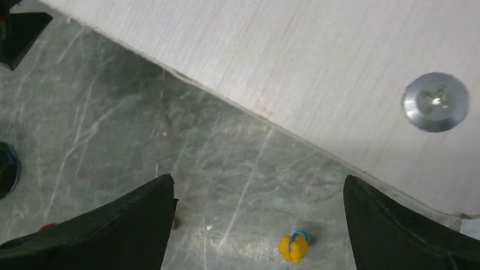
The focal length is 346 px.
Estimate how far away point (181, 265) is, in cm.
46.2
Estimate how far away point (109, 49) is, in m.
0.517
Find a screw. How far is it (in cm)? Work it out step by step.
Location: (434, 102)
Edge pixels: (435, 73), (435, 131)
Span in the image = 131 − 73 = 58 px
Real span ≈ 1.1 cm
Depth = focal length × real span / span in the image = 346 × 1.1 / 58 = 6.6 cm
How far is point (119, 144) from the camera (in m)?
0.501
